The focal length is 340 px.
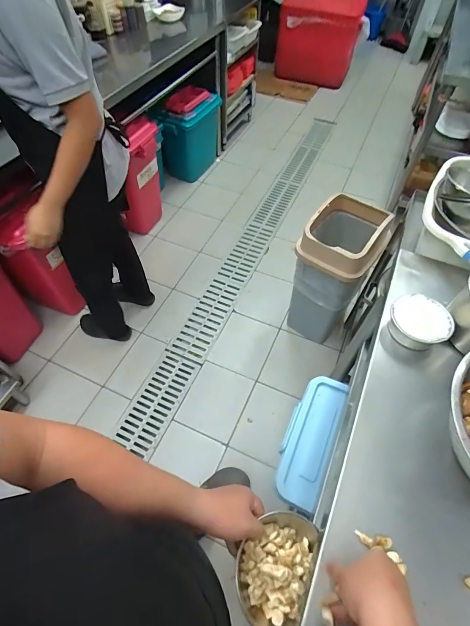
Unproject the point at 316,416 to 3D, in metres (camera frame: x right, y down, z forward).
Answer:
(0.259, 0.329, 1.073)

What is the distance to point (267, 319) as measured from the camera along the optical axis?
189.4 centimetres

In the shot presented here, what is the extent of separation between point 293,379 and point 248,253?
0.962 metres

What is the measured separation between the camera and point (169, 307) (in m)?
1.991

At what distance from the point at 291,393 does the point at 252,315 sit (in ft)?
1.695

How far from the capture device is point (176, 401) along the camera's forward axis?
1635mm

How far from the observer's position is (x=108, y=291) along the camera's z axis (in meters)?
1.805

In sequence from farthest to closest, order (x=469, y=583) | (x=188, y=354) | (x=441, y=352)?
(x=188, y=354) → (x=441, y=352) → (x=469, y=583)

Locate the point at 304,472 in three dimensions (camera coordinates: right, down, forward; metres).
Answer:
(0.199, 0.458, 0.967)

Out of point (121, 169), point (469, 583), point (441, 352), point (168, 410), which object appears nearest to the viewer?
point (469, 583)

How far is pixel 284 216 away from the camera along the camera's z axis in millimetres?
2523

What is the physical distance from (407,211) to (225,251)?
4.200ft

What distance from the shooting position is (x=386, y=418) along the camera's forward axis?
0.733m

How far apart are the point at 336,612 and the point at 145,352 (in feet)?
4.902

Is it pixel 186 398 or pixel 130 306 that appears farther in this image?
pixel 130 306

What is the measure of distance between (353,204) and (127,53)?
1876mm

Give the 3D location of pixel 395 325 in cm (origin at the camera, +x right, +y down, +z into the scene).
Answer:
(32.8, 2.5, 68.8)

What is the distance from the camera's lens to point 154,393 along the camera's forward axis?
1659mm

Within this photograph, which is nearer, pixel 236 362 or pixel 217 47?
pixel 236 362

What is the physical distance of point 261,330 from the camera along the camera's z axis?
6.123 feet

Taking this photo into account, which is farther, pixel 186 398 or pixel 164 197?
pixel 164 197

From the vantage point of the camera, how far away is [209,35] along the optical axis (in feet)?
6.834

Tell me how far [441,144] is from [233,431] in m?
1.989
